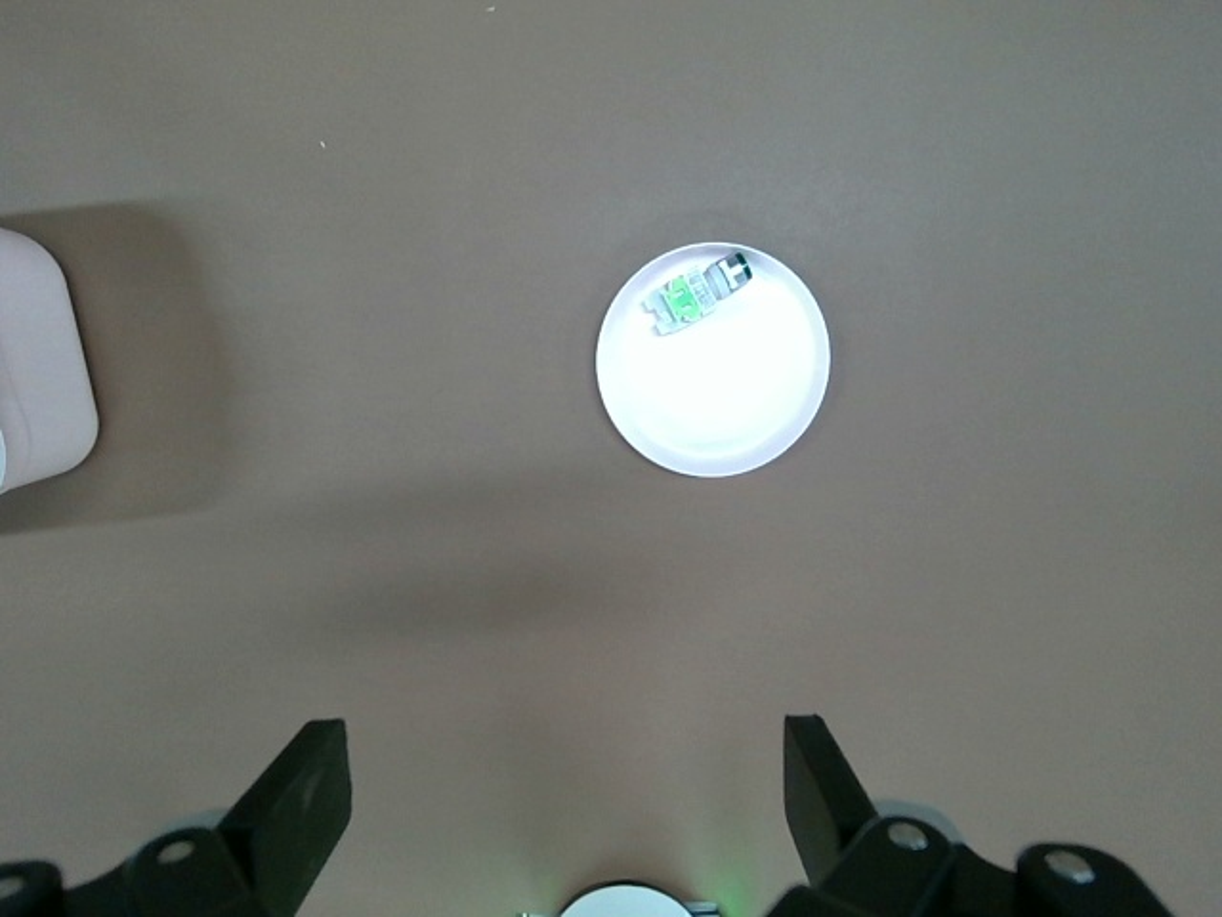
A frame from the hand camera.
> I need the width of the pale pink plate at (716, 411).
0.186 m.
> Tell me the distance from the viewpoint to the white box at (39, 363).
0.550 m.
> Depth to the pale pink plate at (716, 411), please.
0.604 m.
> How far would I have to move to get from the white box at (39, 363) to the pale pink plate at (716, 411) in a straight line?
0.520 m.
